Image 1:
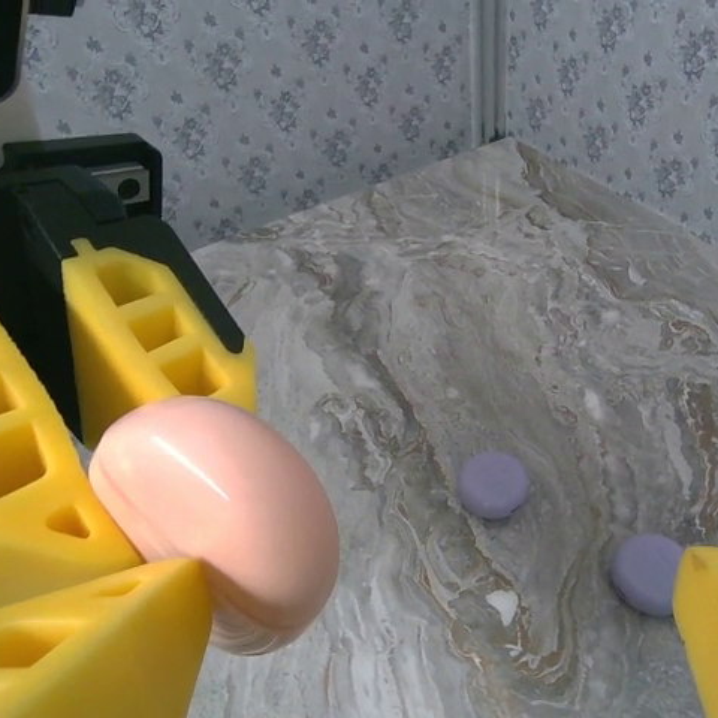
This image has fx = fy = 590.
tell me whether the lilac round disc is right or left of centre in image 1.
right

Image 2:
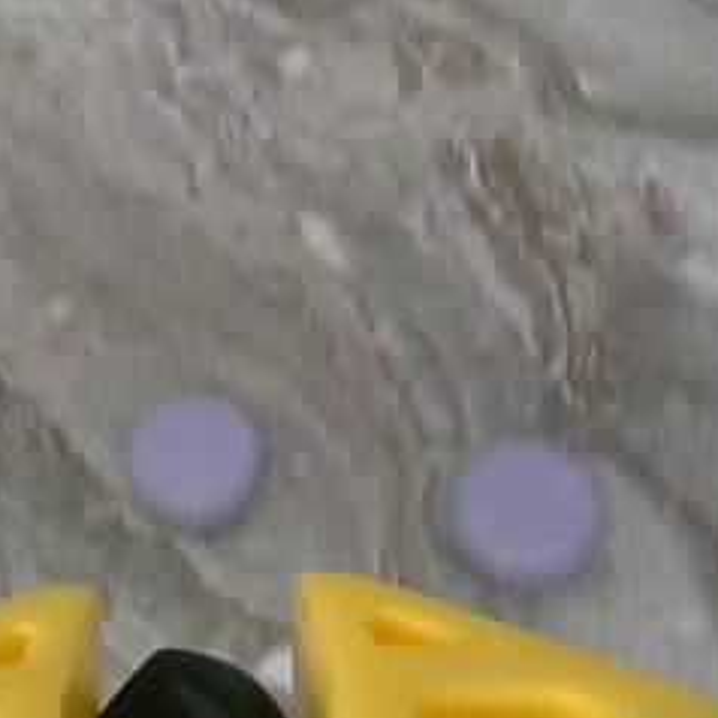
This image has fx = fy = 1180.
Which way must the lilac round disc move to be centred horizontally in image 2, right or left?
left

